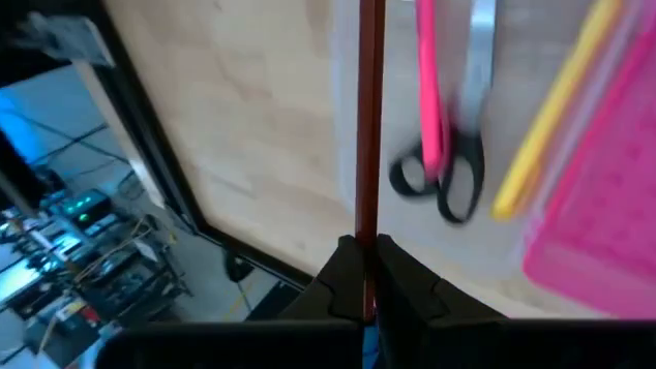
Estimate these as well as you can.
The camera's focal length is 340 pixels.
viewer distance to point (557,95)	0.174 m.
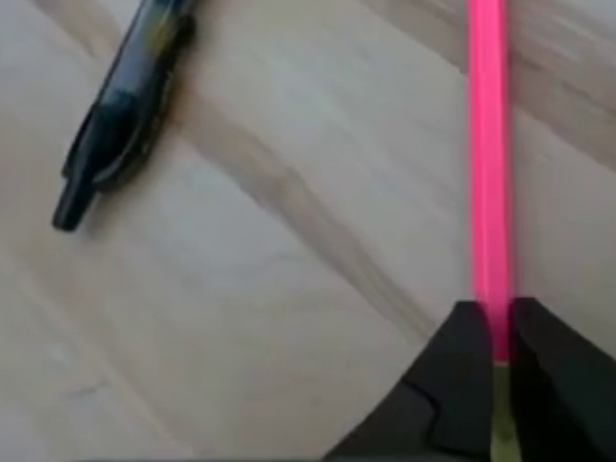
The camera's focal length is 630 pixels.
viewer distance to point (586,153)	0.099 m.
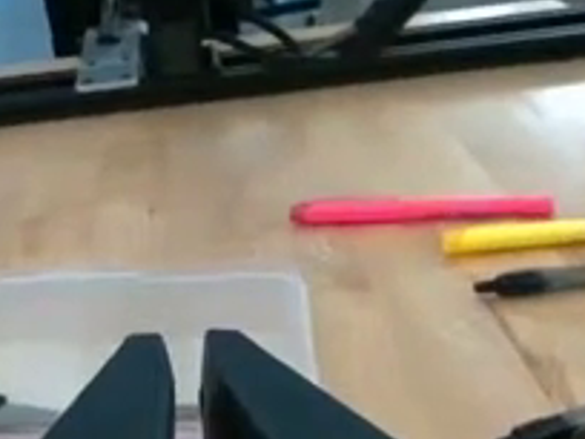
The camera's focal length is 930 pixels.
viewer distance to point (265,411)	0.085 m.
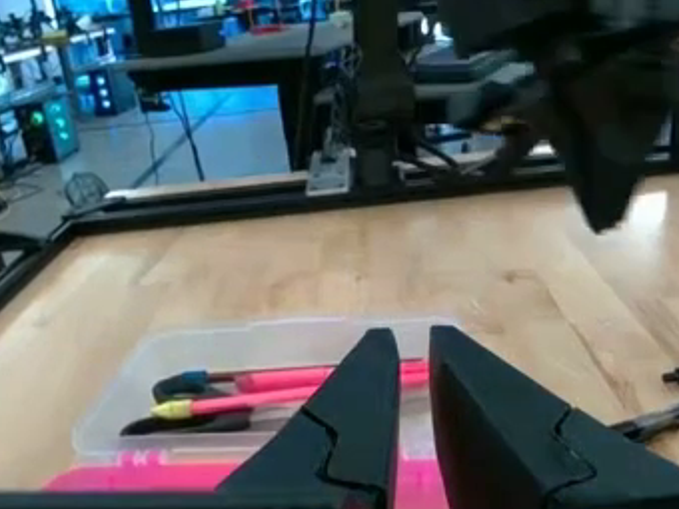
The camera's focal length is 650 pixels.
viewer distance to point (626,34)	0.286 m.
